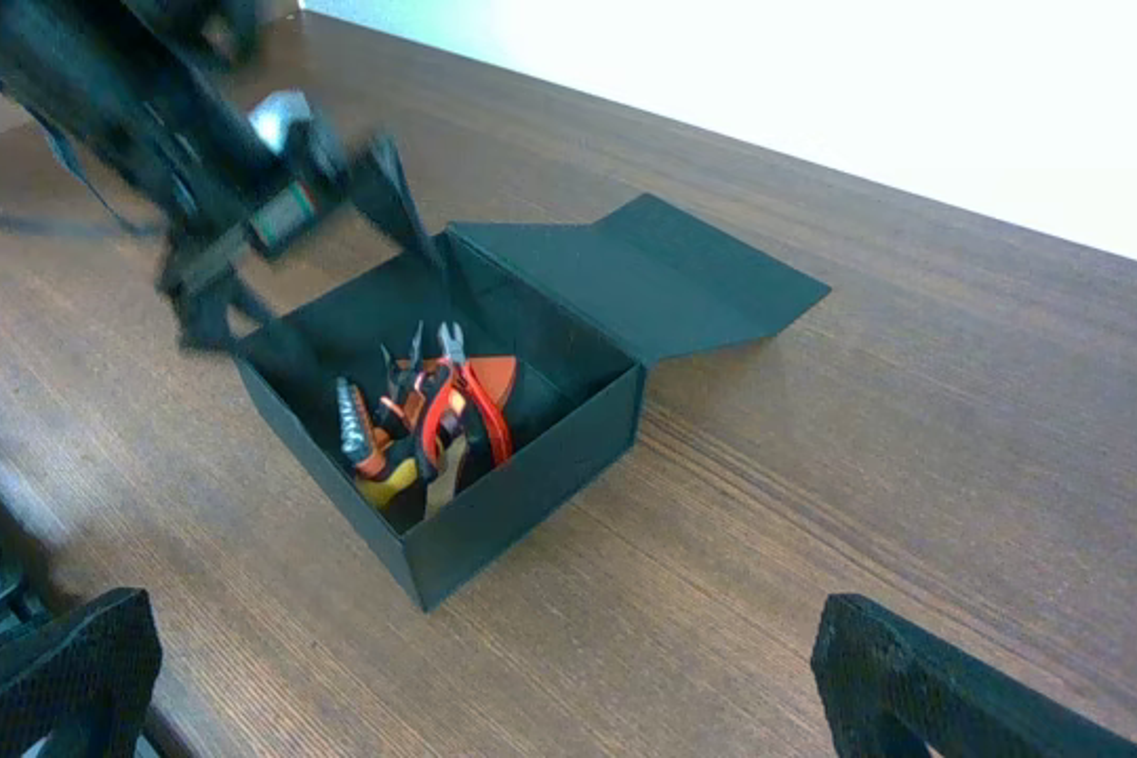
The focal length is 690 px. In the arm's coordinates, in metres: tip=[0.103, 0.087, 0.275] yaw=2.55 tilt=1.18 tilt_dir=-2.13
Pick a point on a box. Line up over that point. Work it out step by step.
Box: pixel (620, 293)
Going straight down, the gripper lands: below the image
Gap right in the image ≈ 0.079 m
Gap up in the image ≈ 0.339 m
Image right, in the arm's axes = (cos(yaw), sin(yaw)) = (cos(2.55), sin(2.55)) = (-0.830, 0.558)
Image up, in the arm's axes = (-sin(yaw), cos(yaw)) = (-0.558, -0.830)
Move = gap right · image right + gap up · image up = 0.079 · (-0.830, 0.558) + 0.339 · (-0.558, -0.830) = (-0.255, -0.237) m
Goal = tip + move = (0.103, 0.087) + (-0.255, -0.237) = (-0.152, -0.150) m
Distance to move = √((-0.255)² + (-0.237)²) = 0.348 m
Lined up already (within 0.02 m)? 0.348 ≥ 0.02, so no
